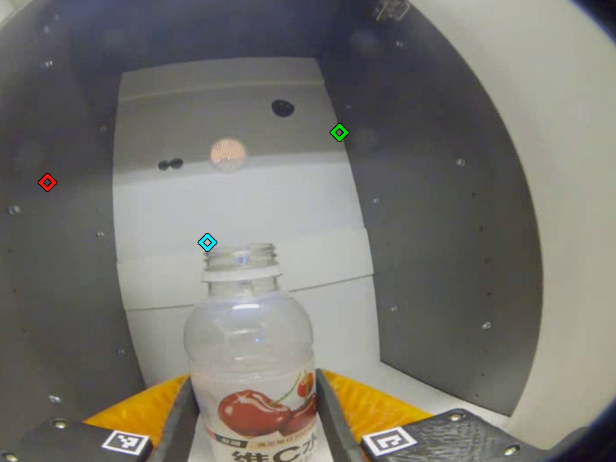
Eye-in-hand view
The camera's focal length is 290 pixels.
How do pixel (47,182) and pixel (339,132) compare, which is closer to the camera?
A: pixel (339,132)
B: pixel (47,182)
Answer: B
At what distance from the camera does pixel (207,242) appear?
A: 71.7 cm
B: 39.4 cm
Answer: B
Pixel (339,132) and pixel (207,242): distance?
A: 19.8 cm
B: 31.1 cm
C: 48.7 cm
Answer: B
